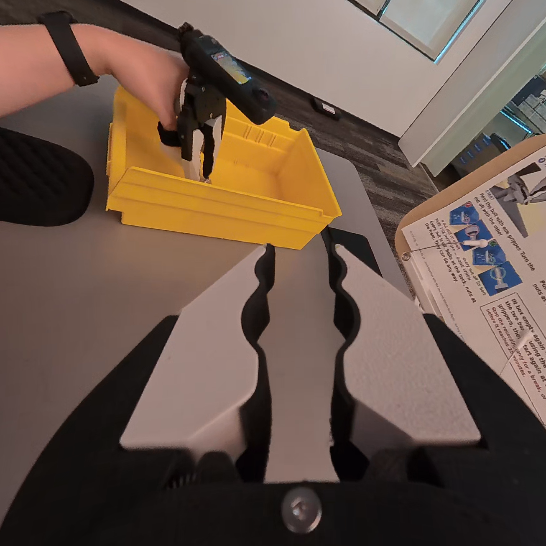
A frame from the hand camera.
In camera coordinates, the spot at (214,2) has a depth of 237.5 centimetres.
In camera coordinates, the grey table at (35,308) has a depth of 34.3 centimetres.
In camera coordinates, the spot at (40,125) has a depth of 47.8 centimetres.
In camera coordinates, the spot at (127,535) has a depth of 5.0 centimetres.
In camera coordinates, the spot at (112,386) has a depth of 7.8 centimetres.
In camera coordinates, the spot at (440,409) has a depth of 6.5 centimetres.
